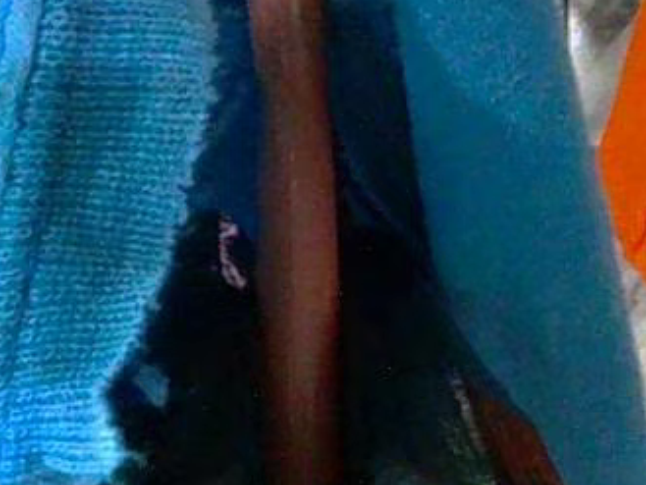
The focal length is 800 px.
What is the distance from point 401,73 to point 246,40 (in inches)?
0.76

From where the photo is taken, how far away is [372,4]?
8.6 cm

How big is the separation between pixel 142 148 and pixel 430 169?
0.035m

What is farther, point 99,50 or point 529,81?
point 529,81

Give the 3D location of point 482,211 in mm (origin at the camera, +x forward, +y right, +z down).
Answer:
(90, 17, -3)

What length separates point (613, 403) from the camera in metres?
0.101

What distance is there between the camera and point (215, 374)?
6.5 cm

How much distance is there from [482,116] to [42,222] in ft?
0.157

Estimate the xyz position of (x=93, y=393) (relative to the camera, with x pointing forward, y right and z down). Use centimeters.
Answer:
(6.3, -1.9, 1.2)

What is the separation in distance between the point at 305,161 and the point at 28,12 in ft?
0.092

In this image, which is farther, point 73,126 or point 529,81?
point 529,81

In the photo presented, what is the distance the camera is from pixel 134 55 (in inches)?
2.60

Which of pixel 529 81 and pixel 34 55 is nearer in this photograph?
pixel 34 55

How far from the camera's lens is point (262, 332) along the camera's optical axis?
0.070 metres

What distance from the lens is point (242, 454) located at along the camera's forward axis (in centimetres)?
6.1

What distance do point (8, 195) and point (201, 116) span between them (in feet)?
0.058

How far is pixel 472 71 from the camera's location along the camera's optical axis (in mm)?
87

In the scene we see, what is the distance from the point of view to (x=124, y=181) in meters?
0.066

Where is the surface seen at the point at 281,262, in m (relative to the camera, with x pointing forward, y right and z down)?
(0.072, -0.004, 0.002)

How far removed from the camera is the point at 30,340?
0.208ft

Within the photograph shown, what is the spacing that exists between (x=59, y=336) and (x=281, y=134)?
28 mm
